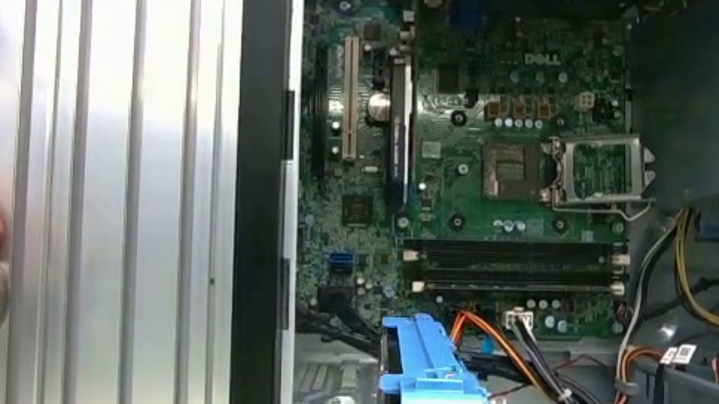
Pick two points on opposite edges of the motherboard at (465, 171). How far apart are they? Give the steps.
Actual span ≈ 20.9 cm
Endpoints: (454, 312), (478, 20)
Span in the image = sqrt((478 - 454)^2 + (312 - 20)^2) = 293 px
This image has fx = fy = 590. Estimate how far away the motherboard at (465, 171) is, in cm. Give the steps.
Distance = focal length * actual span / span in the image = 590 * 20.9 / 293 = 42.1 cm
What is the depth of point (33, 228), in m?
0.424
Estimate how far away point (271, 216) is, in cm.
25.9
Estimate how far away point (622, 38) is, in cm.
43.7
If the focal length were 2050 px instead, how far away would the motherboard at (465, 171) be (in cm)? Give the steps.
Distance = focal length * actual span / span in the image = 2050 * 20.9 / 293 = 146.2 cm
